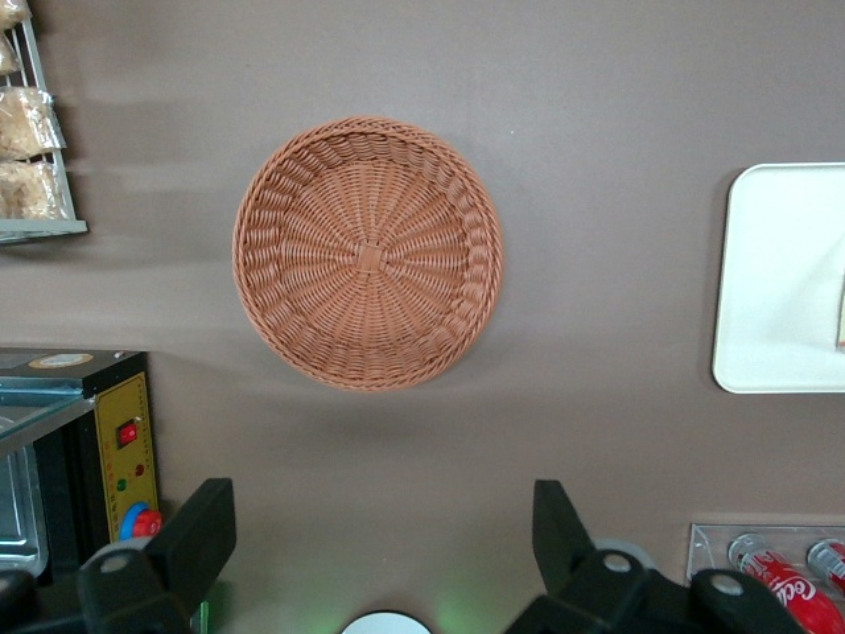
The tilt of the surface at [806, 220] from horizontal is 0 deg.
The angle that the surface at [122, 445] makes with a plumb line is 1 deg.
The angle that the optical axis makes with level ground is 79 deg.
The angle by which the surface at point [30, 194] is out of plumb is 83 deg.
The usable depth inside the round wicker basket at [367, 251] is 4.2 cm.
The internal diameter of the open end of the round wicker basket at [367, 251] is 27.3 cm.
